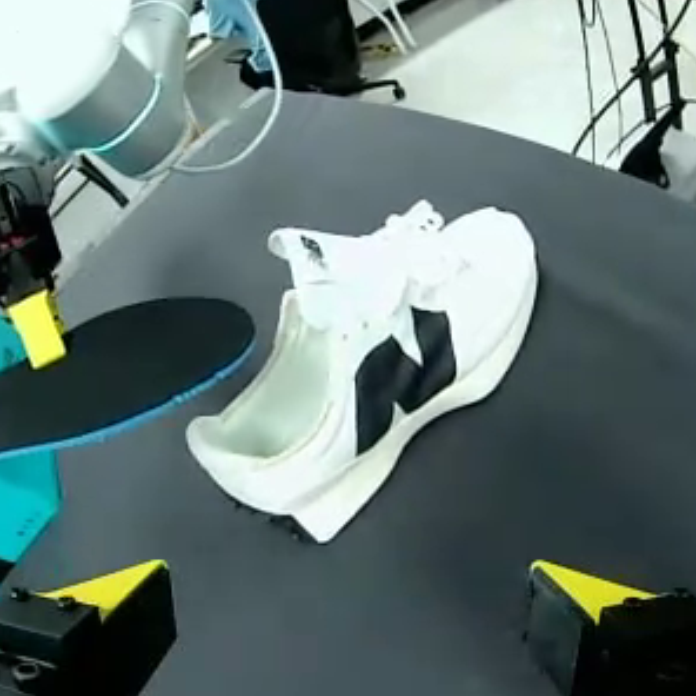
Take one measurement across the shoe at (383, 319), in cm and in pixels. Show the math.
Actual span ≈ 24.1 cm
Edges: (296, 522), (431, 209)
Span in the image = √((431 - 296)² + (522 - 209)²) = 341 px
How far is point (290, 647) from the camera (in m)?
0.312
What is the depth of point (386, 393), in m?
0.306
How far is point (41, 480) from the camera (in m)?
0.529
